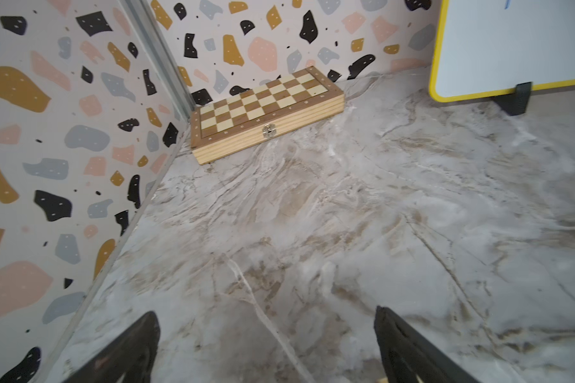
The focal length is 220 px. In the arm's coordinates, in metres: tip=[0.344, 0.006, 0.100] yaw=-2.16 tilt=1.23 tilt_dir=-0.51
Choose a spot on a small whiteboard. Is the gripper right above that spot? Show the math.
Small whiteboard: at (506, 42)
Going straight down, the gripper lands at: (294, 359)
Error right in the picture ≈ 0.264 m
Error up in the picture ≈ 0.250 m
Picture right, in the arm's axes = (cos(yaw), sin(yaw)) = (cos(-2.16), sin(-2.16)) = (-0.556, -0.831)
Picture up, in the arm's axes = (-sin(yaw), cos(yaw)) = (0.831, -0.556)
Move = error right · picture right + error up · picture up = 0.264 · (-0.556, -0.831) + 0.250 · (0.831, -0.556) = (0.061, -0.358) m
Goal = tip + move = (0.344, 0.006) + (0.061, -0.358) = (0.405, -0.352) m
Length of the move = √(0.061² + (-0.358)²) = 0.363 m
Lined up (within 0.02 m)? 0.363 ≥ 0.02, so no
